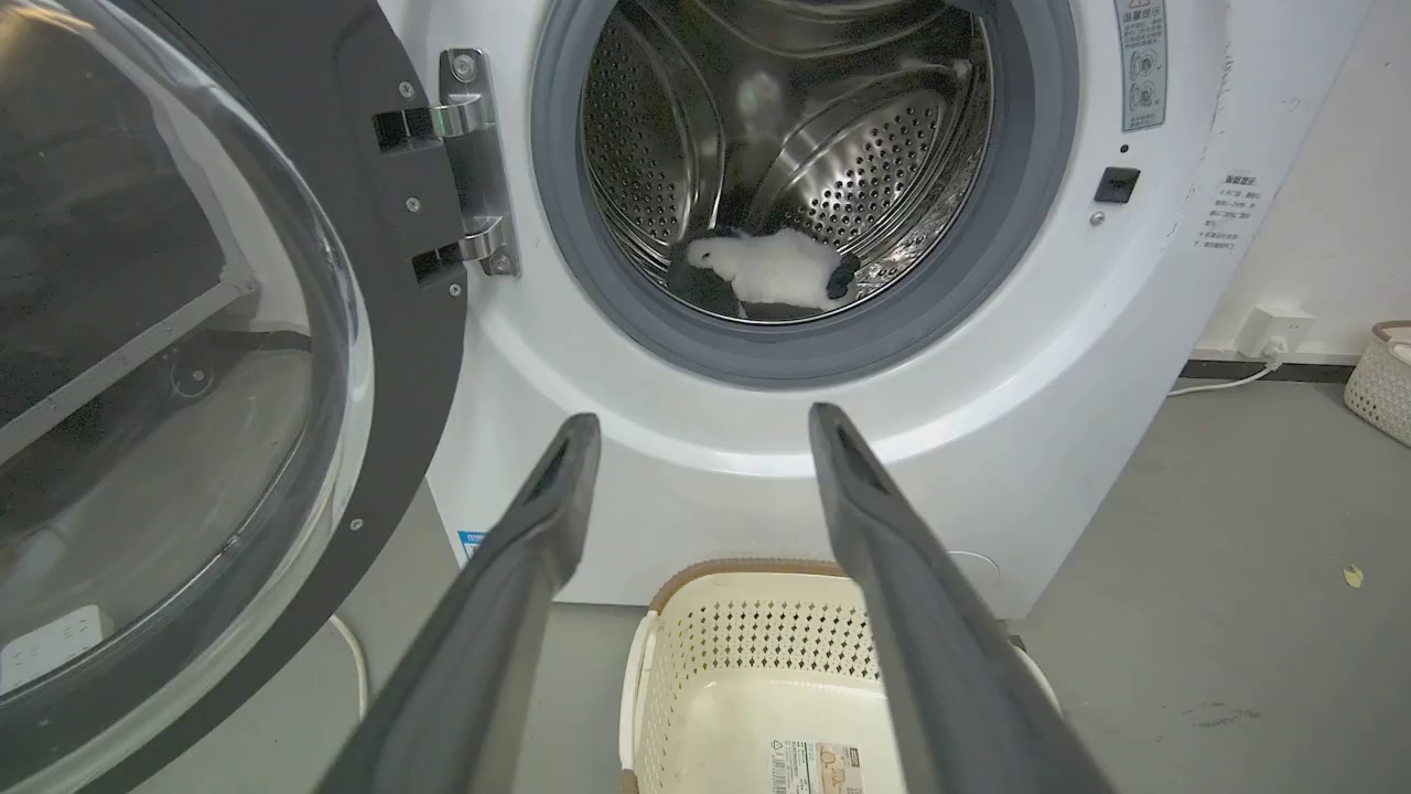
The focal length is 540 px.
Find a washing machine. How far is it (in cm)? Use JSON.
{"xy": [359, 200], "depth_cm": 26.8}
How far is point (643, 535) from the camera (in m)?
0.513
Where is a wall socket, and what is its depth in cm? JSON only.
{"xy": [1275, 321], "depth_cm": 91.3}
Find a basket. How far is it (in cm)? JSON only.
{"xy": [756, 715], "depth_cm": 51.8}
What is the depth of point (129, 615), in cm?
24.7
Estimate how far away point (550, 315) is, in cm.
41.1
